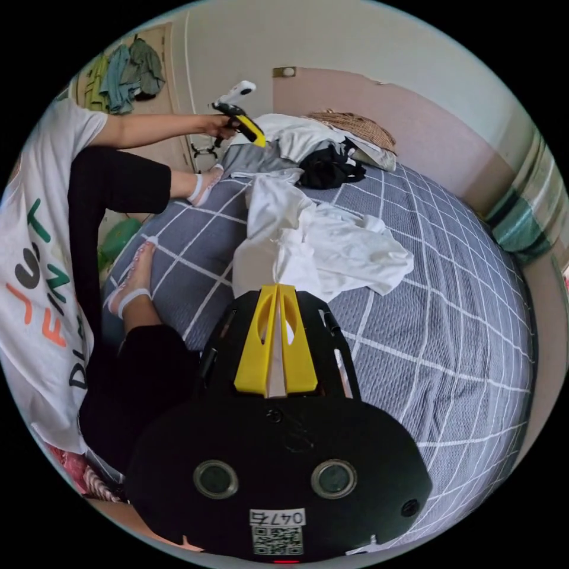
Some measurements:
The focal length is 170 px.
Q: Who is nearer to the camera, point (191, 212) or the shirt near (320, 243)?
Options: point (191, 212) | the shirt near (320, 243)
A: the shirt near (320, 243)
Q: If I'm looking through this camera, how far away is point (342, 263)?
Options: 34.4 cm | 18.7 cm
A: 34.4 cm
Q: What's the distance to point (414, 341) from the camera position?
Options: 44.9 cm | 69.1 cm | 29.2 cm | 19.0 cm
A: 29.2 cm
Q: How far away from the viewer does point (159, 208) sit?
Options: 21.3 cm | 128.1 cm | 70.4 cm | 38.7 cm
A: 38.7 cm
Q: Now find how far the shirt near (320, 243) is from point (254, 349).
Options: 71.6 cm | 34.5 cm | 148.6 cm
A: 34.5 cm
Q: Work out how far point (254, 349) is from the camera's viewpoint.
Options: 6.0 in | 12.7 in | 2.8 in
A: 2.8 in
